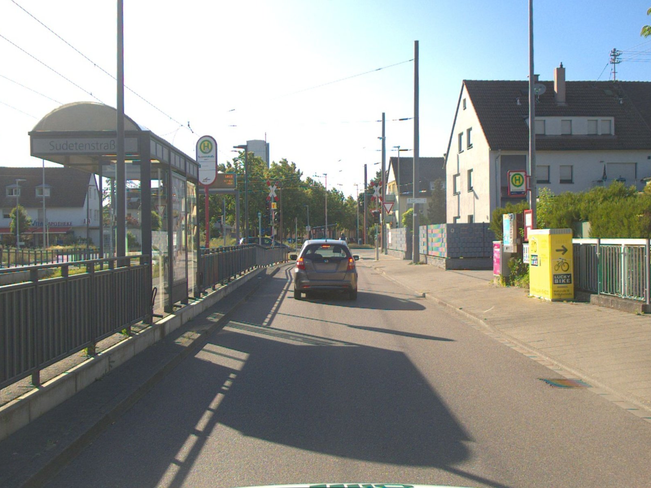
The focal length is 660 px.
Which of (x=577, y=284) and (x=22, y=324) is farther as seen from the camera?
(x=577, y=284)

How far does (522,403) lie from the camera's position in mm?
6352

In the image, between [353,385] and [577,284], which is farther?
[577,284]

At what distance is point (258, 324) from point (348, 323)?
168 cm

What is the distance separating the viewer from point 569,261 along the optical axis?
1426cm

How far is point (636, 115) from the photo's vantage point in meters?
43.7

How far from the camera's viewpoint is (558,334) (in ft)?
33.9

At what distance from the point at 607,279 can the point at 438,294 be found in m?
5.17

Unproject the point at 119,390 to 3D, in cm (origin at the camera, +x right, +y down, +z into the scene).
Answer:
(-193, 130, 615)

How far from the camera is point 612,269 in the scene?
13.2m

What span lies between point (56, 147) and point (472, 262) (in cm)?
2165

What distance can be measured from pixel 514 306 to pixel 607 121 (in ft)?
108

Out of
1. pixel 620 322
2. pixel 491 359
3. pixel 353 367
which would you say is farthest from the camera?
pixel 620 322

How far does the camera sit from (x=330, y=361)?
330 inches

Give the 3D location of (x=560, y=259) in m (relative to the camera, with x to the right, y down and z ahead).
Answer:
(5.10, 0.32, 14.29)

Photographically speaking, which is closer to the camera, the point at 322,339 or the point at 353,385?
the point at 353,385

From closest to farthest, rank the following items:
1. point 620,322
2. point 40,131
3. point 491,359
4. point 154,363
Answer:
point 154,363, point 491,359, point 40,131, point 620,322

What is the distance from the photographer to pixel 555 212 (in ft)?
54.1

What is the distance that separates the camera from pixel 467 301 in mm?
15488

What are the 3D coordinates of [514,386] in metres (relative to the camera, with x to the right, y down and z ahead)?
(2.05, 1.47, 7.13)

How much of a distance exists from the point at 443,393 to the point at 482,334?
4752 millimetres

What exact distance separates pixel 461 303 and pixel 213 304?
5.62 metres

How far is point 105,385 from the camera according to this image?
6.33 m
